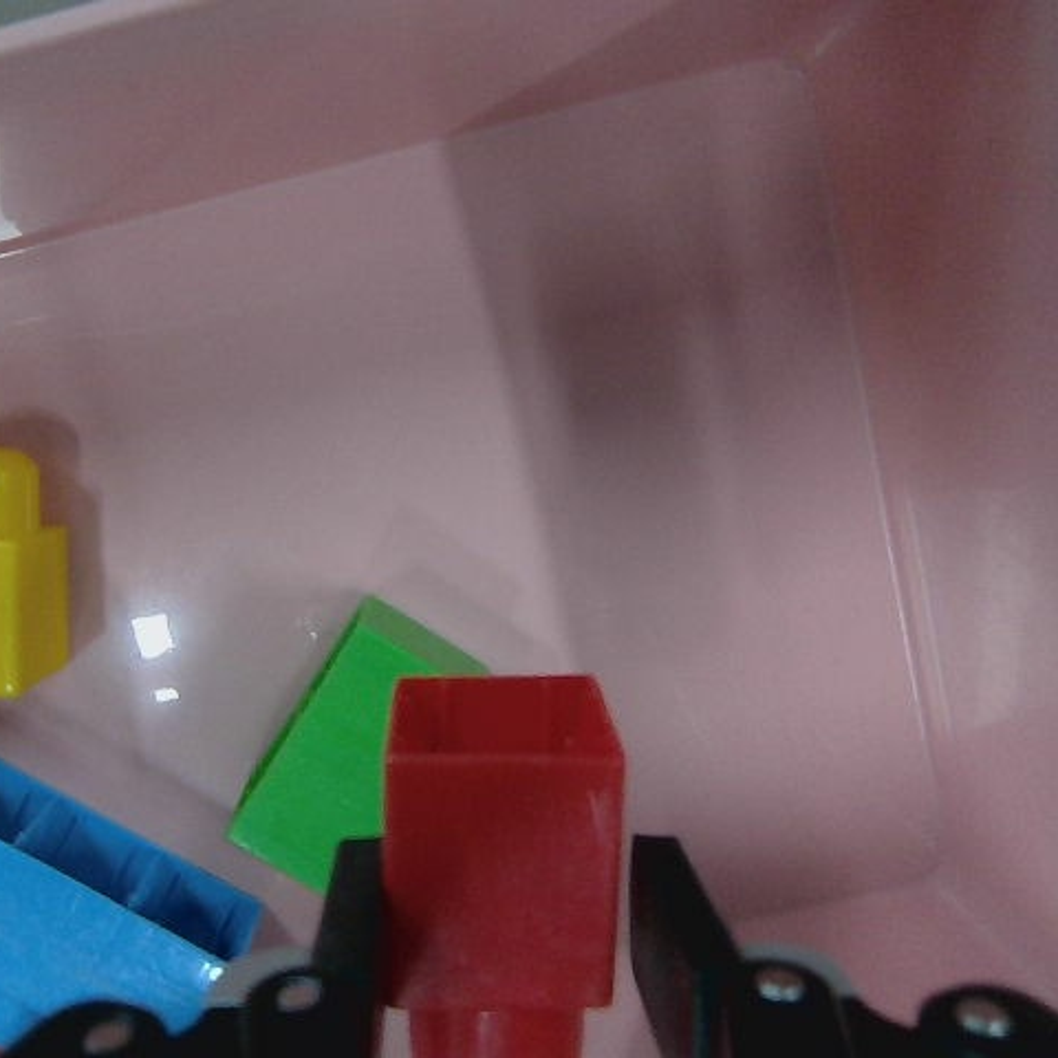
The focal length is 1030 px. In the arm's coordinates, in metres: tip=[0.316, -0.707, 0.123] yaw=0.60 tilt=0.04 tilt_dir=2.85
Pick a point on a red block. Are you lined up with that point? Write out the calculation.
Red block: pixel (503, 794)
Going straight down, the gripper lands at: (507, 897)
Error right in the picture ≈ -0.001 m
Error up in the picture ≈ 0.026 m
Picture right, in the arm's axes = (cos(yaw), sin(yaw)) = (cos(0.60), sin(0.60)) = (0.825, 0.565)
Picture up, in the arm's axes = (-sin(yaw), cos(yaw)) = (-0.565, 0.825)
Move = error right × picture right + error up × picture up = -0.001 × (0.825, 0.565) + 0.026 × (-0.565, 0.825) = (-0.016, 0.021) m
New position = tip + move = (0.316, -0.707) + (-0.016, 0.021) = (0.300, -0.686) m
Length of the move = √((-0.016)² + 0.021²) = 0.026 m
Lined up (within 0.02 m)? 0.026 ≥ 0.02, so no
